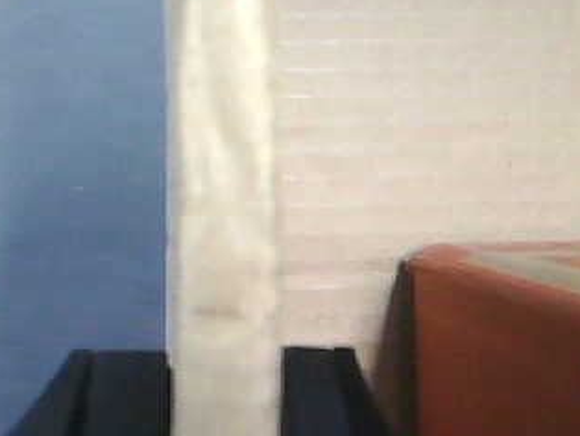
Question: What's the camera depth reading for the surface at (268, 139) in mm?
Answer: 83 mm

Question: Please determine how far apart the surface at (353, 401) and the surface at (257, 36) are. Use mm.
Answer: 41 mm

Question: Please give distance of the surface at (268, 139) from the surface at (459, 15). Use mm.
Answer: 204 mm

Question: I'd like the distance from the camera to the surface at (257, 36). Use mm.
Answer: 82 mm

